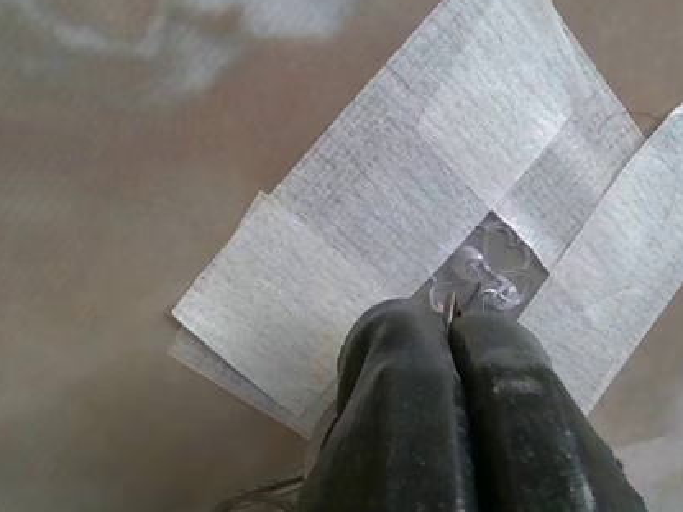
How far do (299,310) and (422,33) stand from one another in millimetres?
50

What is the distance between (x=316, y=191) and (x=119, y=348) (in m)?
0.041

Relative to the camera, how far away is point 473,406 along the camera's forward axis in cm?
7.0

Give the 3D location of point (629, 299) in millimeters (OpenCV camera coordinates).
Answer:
(62, 9, 139)

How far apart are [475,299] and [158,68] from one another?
0.069 meters

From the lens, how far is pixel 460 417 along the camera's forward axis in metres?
0.065

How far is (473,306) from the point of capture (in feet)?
0.412

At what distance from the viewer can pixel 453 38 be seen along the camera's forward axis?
0.109m

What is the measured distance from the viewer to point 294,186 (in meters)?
0.108

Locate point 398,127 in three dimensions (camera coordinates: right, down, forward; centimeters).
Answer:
(0.9, -2.1, 11.1)

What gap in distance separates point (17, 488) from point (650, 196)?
129 mm

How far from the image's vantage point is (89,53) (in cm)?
9.2

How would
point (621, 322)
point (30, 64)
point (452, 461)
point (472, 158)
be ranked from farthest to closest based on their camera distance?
point (621, 322), point (472, 158), point (30, 64), point (452, 461)

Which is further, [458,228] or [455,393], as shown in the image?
[458,228]

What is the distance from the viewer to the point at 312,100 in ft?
0.344

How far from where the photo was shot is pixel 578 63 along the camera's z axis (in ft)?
0.386

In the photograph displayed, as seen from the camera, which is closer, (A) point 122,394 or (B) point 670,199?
(A) point 122,394

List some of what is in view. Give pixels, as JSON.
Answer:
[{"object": "metal hook", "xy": [452, 304]}]
